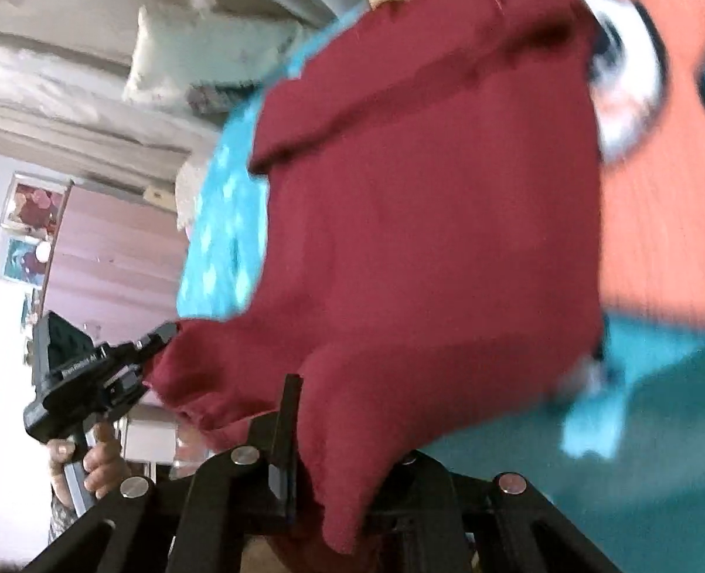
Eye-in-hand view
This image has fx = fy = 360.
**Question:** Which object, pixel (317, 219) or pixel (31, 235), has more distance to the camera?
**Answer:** pixel (31, 235)

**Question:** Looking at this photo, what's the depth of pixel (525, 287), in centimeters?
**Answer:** around 15.0 cm

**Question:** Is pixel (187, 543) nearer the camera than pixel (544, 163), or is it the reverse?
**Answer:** pixel (187, 543)

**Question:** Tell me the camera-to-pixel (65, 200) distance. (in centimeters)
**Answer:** around 147.3 cm

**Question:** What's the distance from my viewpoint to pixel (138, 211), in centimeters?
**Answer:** around 174.9 cm

